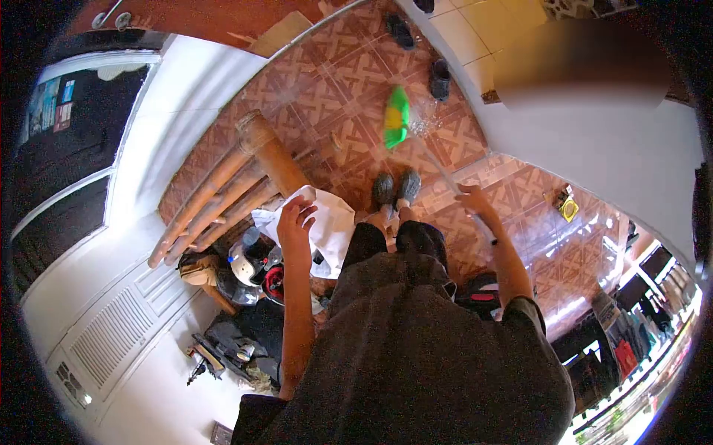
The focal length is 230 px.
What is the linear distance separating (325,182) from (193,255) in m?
1.070

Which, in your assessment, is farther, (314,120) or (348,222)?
(314,120)

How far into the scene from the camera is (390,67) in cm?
102.3

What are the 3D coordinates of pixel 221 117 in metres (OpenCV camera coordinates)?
(-0.968, -0.715, 1.238)

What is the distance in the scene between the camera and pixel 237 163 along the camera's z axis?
0.746 metres

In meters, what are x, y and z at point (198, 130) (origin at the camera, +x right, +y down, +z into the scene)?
(-1.132, -0.628, 1.198)

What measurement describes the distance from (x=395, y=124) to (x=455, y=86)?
0.416m

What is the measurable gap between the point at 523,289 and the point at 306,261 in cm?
45.0

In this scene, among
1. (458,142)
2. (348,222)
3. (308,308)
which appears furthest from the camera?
(458,142)

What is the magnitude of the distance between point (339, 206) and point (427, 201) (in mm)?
714

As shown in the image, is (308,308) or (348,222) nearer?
(308,308)

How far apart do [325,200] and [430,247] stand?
1.307ft

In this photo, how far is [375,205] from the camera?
1367mm

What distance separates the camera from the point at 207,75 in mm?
761

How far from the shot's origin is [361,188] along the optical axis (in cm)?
132.1

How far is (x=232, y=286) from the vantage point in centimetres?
136.1

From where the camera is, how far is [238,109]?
119.5cm

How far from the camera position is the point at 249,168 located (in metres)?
0.859

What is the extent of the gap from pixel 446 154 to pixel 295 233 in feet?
3.435

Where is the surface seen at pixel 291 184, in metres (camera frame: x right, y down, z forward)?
(-0.236, -0.123, 0.744)

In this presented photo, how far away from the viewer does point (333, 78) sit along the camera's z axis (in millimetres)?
1091

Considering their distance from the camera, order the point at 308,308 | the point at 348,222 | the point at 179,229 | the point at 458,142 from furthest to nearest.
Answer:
the point at 458,142 > the point at 179,229 > the point at 348,222 > the point at 308,308
